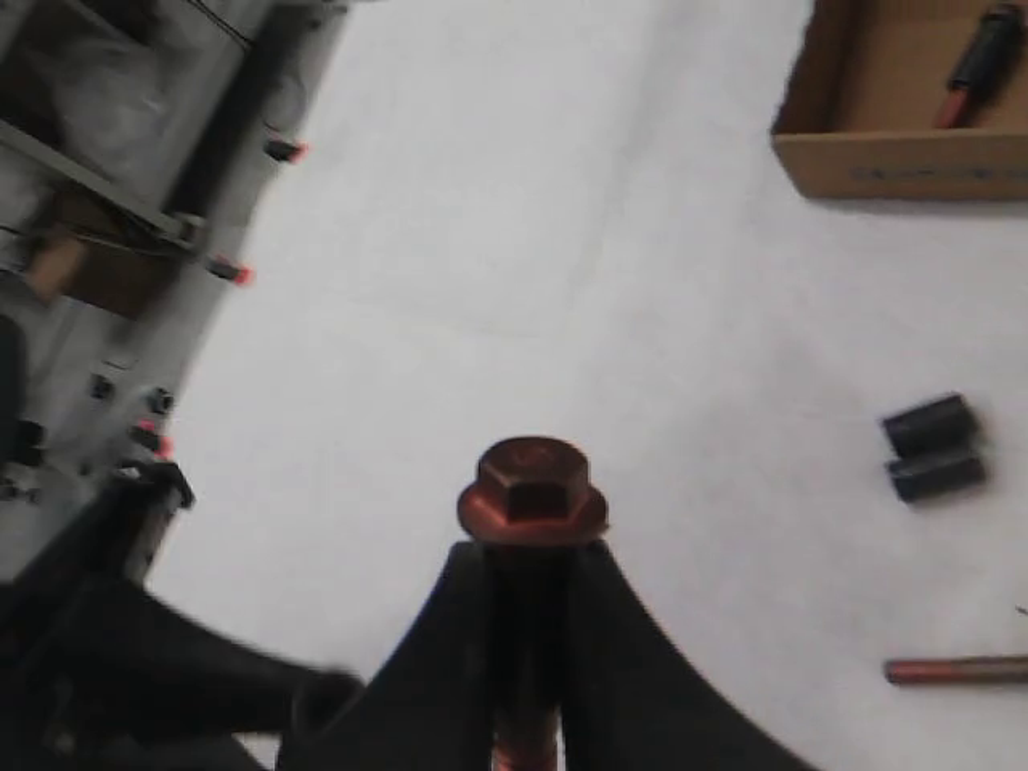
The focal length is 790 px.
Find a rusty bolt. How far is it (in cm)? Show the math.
Position in the image: (534, 497)
Endpoints: (465, 491), (596, 491)
Size in pixels = 596 − 465 = 131 px
True size ≈ 1.8 cm
Distance from the camera = focal length × true size ÷ size in pixels = 790 × 1.8 ÷ 131 = 10.9 cm
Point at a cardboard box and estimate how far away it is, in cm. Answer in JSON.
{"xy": [855, 135], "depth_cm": 35.6}
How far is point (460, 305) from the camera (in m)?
0.546
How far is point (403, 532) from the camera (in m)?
0.496
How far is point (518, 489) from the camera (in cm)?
10.0
